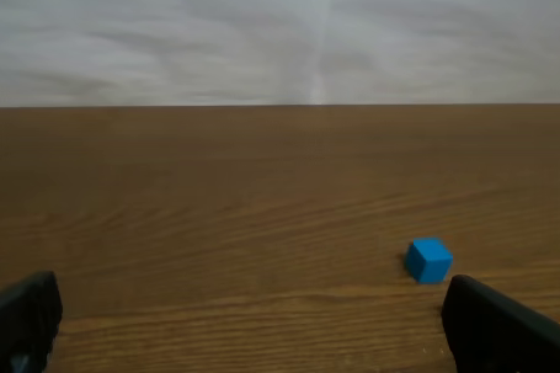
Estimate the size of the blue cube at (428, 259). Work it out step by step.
Real span ≈ 3.9 cm
Edge pixels: (428, 238), (428, 283)
Span in the image = 283 - 238 = 45 px
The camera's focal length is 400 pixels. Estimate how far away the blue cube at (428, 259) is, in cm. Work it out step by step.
Distance = focal length × real span / span in the image = 400 × 3.9 / 45 = 34.7 cm
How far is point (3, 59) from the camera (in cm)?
55.0
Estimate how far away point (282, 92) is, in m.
0.661
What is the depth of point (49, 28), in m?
0.542
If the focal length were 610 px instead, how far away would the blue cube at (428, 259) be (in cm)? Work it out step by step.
Distance = focal length × real span / span in the image = 610 × 3.9 / 45 = 52.9 cm
